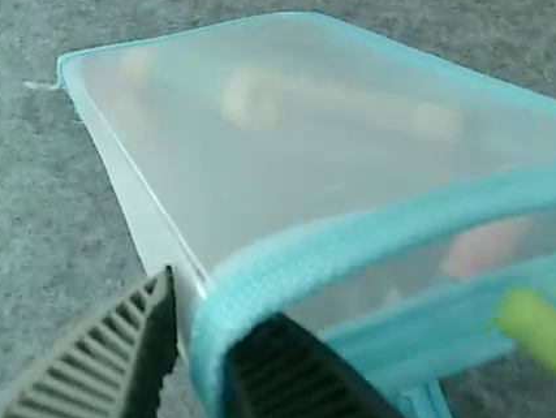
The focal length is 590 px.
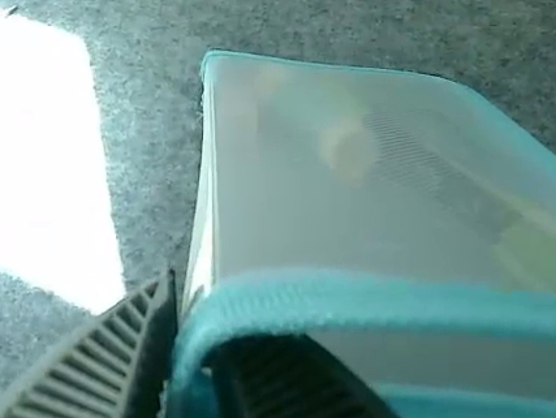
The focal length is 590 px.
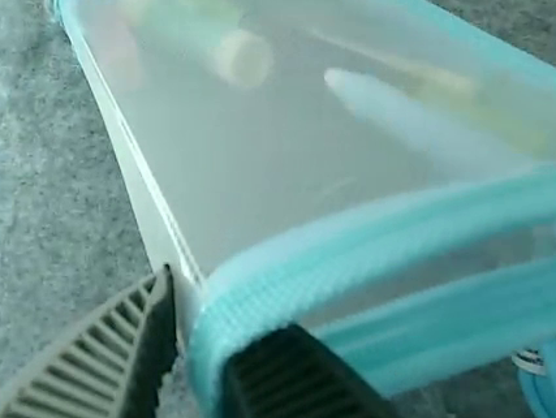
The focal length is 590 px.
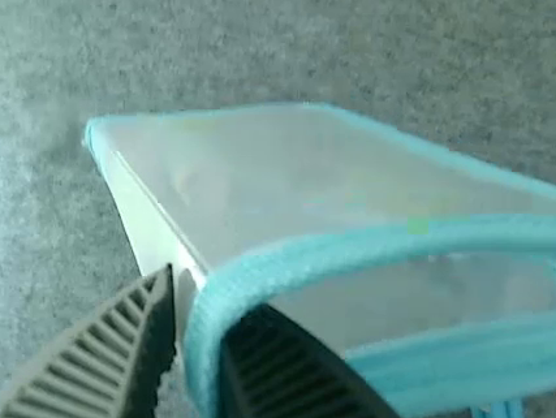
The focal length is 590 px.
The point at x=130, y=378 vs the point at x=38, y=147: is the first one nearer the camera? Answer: yes
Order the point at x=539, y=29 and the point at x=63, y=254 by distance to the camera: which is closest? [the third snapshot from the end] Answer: point at x=63, y=254
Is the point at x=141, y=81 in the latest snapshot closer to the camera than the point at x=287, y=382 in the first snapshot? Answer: no
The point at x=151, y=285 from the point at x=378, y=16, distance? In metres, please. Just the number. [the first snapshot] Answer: 0.196
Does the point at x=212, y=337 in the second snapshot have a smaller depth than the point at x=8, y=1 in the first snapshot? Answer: yes
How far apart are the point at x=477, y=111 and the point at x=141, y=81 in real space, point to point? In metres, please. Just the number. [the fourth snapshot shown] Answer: 0.172
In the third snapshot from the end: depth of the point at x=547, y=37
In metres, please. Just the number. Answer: 0.282
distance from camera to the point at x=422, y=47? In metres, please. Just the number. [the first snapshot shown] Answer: 0.265
